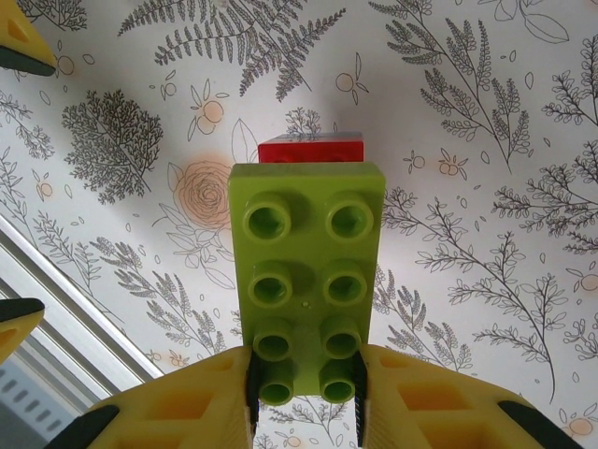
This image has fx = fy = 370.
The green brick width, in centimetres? 3.1 cm
